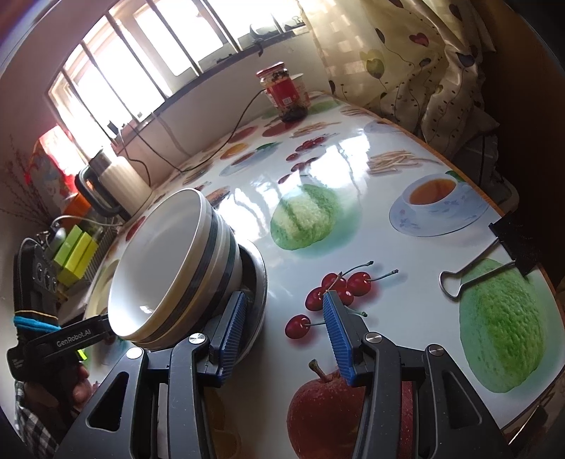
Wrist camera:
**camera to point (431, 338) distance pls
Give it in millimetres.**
~94 mm

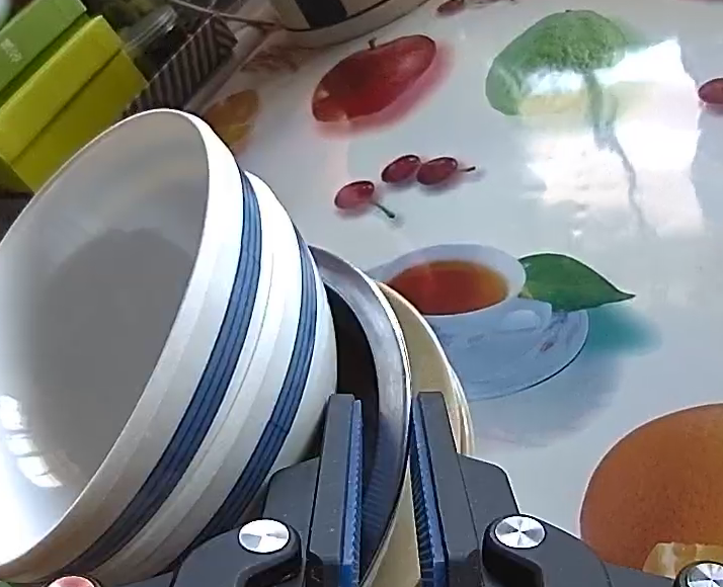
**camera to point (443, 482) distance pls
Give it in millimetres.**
~90 mm

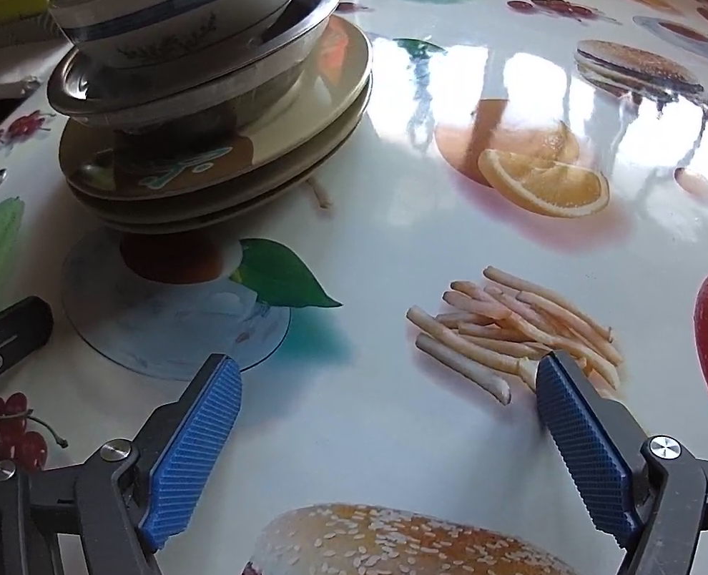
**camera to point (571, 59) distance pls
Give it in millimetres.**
~211 mm

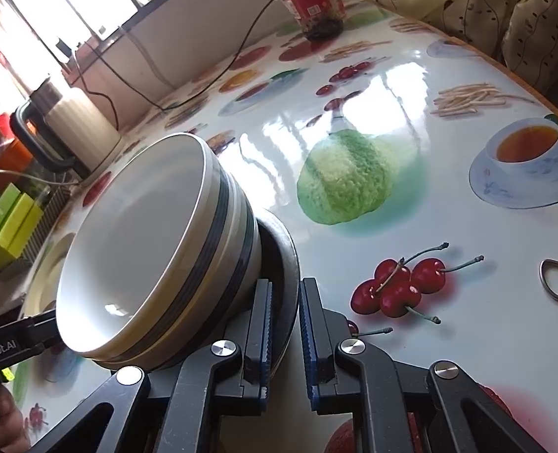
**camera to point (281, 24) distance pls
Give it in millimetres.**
~559 mm

